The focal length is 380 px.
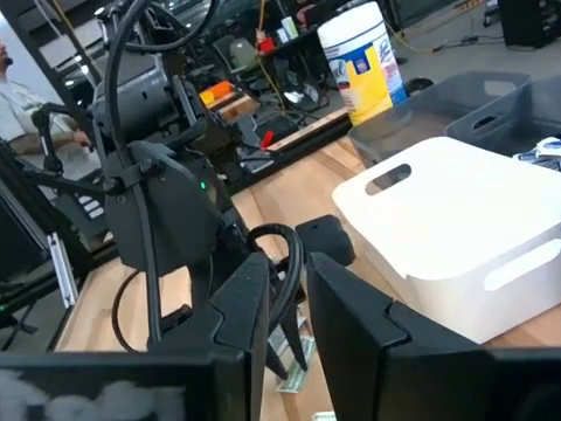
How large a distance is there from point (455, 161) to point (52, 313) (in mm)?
711

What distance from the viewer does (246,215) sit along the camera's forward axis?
672mm

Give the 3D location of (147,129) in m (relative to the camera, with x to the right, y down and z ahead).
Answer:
(-0.097, -0.059, 0.274)

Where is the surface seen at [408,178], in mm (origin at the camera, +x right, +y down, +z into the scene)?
(141, -36, 431)

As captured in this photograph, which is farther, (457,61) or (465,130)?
(457,61)

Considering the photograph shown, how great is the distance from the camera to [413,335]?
6.4 centimetres

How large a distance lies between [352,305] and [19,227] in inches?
119.40

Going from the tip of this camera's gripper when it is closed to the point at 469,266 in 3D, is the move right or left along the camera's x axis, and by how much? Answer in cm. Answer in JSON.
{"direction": "right", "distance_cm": 11.6}

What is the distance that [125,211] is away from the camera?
21.6cm

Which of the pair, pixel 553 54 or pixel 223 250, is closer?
pixel 223 250

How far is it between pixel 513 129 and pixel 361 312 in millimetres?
481

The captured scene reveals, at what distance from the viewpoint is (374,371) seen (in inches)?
2.54

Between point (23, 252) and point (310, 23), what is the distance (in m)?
3.147

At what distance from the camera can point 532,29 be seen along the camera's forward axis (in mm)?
3046

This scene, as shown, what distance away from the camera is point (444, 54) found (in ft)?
12.856

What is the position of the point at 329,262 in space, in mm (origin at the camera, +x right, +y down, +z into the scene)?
(12, 13, 98)

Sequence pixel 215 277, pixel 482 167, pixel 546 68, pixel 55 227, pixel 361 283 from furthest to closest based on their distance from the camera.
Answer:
pixel 546 68, pixel 55 227, pixel 482 167, pixel 215 277, pixel 361 283

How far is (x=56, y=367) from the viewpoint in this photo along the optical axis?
0.033 metres

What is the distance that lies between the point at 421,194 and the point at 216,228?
28.7 centimetres

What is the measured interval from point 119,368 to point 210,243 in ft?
0.623

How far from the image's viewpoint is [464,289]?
0.257 meters

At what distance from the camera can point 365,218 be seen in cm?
42.3

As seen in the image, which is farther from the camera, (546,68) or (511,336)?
(546,68)

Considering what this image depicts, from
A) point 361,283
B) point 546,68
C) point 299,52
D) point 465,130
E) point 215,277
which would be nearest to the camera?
point 361,283

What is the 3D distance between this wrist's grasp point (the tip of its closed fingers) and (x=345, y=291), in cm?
3.0

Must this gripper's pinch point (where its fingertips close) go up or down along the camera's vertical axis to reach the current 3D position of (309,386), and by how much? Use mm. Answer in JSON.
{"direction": "down", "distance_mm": 130}

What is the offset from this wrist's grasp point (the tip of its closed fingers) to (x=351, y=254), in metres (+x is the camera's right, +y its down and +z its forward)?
(0.051, 0.016, 0.194)
